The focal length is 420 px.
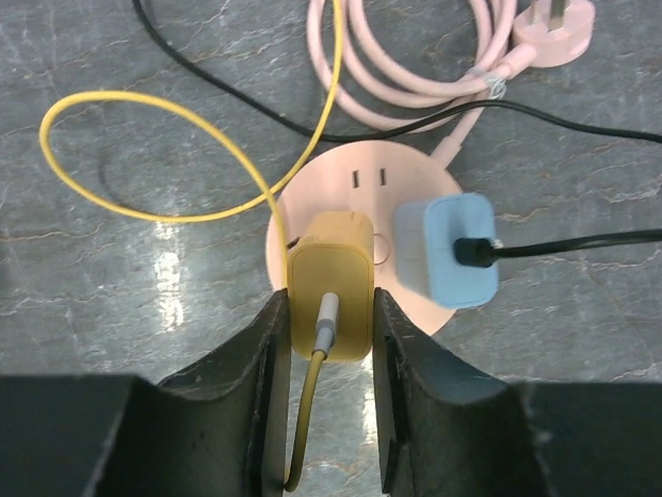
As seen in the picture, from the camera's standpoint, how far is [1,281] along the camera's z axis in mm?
201

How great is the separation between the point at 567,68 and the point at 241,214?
0.649ft

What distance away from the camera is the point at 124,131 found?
204 millimetres

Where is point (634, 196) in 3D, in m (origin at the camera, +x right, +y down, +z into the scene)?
(0.179, -0.031, 0.241)

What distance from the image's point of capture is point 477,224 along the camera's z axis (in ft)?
0.507

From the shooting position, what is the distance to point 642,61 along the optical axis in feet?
0.774

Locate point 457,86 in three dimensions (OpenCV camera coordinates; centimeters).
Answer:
(6.2, -7.9, 20.4)

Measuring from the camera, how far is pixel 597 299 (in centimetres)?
24.2

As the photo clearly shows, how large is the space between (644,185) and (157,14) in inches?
11.11

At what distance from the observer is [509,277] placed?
0.234m

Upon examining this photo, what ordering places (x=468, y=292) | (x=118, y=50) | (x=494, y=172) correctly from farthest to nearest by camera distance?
(x=494, y=172), (x=118, y=50), (x=468, y=292)

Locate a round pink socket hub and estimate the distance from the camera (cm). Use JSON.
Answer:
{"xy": [365, 175], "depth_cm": 19.1}

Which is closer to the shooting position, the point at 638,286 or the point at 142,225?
the point at 142,225

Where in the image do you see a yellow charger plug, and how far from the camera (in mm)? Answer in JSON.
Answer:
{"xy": [331, 282], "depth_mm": 133}

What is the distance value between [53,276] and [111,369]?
53mm

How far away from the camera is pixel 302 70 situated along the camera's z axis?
0.697ft

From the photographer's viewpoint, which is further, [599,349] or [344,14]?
[599,349]

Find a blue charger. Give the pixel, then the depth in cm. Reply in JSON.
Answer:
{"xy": [445, 247], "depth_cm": 15.3}

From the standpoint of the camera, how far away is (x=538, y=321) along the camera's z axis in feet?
0.781

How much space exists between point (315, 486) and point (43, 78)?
0.248 meters
